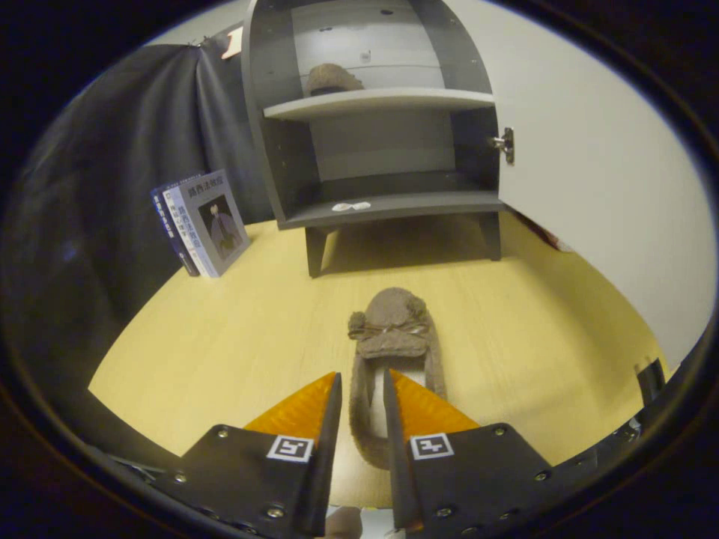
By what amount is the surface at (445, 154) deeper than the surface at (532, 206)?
29.9 cm
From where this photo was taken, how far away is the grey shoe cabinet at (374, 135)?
52.6 cm
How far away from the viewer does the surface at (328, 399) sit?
10.9 cm
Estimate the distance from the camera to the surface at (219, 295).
42.8 cm
